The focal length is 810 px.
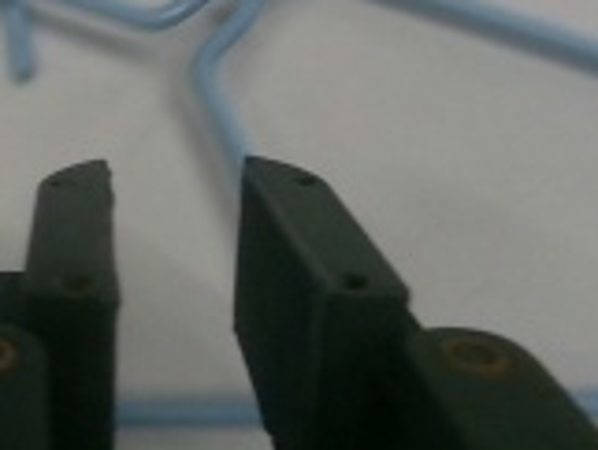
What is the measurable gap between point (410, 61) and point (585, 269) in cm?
4.8

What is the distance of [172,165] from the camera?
147 millimetres

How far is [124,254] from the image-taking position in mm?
142

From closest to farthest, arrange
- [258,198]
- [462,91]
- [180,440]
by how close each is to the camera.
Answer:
[258,198] → [180,440] → [462,91]

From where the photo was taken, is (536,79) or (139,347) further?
(536,79)

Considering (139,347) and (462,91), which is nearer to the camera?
(139,347)

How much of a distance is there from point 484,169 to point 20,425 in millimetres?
114

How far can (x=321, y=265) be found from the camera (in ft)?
0.26

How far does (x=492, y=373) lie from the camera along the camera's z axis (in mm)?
72

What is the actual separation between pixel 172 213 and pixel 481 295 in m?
0.06

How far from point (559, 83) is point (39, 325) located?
0.12 metres

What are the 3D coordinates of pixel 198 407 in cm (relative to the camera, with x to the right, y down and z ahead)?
(-1.7, 3.1, 13.9)

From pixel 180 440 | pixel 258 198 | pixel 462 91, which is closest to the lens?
pixel 258 198

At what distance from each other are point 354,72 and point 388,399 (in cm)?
9.2

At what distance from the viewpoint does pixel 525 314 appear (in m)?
0.15

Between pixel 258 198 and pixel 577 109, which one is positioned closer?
pixel 258 198

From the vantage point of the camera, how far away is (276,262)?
8.5 centimetres

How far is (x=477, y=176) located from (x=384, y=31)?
0.105ft

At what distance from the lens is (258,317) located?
0.296 ft

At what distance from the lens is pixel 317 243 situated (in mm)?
82

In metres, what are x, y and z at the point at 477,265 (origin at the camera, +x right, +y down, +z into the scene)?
(0.030, 0.007, 0.153)

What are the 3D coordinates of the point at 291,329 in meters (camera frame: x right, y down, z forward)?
(-0.001, 0.010, 0.081)

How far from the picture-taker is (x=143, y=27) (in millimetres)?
152
